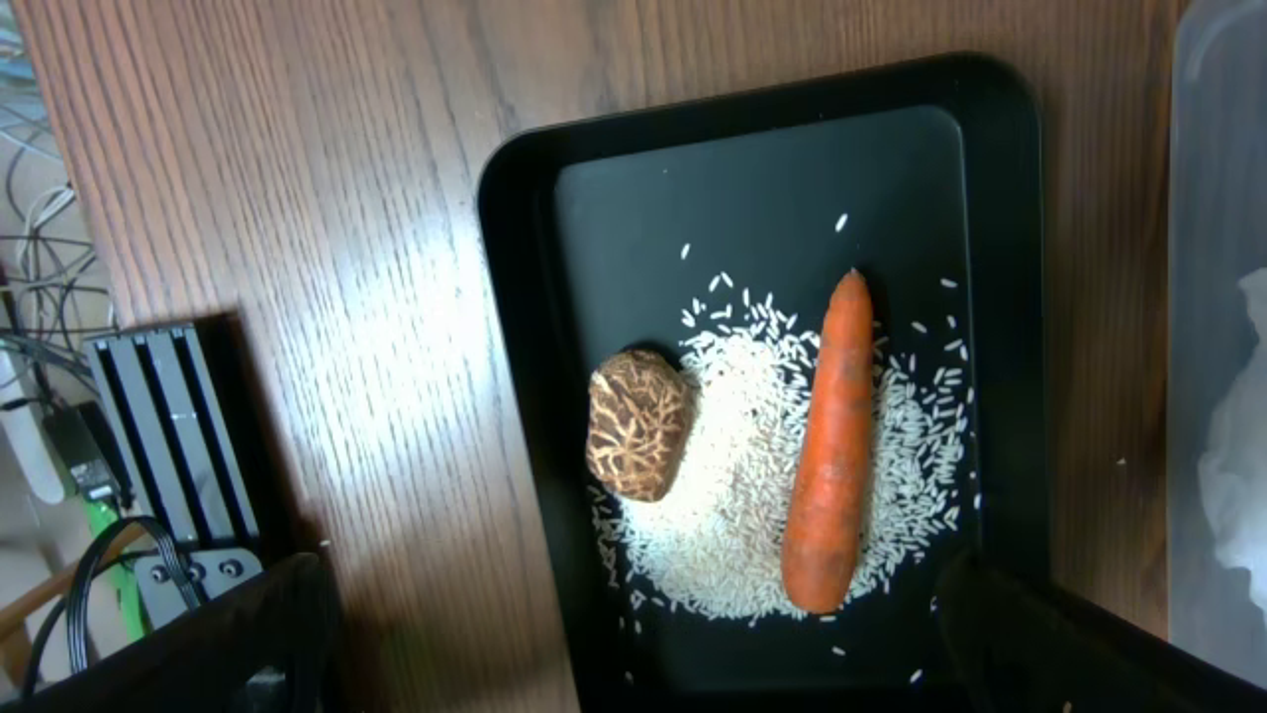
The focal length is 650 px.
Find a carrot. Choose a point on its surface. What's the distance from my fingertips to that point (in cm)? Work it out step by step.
Where the fingertips would meet: at (631, 586), depth: about 9.5 cm
Carrot: at (824, 511), depth: about 24.9 cm
Ahead = object depth - fingertip depth = 24.9 - 9.5 = 15.4 cm
Right of the fingertips: about 7.3 cm
Down from the fingertips: about 2.6 cm
Distance = sqrt(ahead^2 + right^2 + down^2) = sqrt(15.4^2 + 7.3^2 + 2.6^2) = 17.2 cm
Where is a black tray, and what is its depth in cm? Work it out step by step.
Location: (895, 145)
Edge pixels: (531, 456), (1039, 365)
Size in pixels = sqrt((1039 - 531)^2 + (456 - 365)^2) = 516 px
True size: about 18.8 cm
Depth = focal length * true size / size in pixels = 650 * 18.8 / 516 = 23.7 cm
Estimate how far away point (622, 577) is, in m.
0.298
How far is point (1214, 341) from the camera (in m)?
0.235
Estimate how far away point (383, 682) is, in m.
0.340
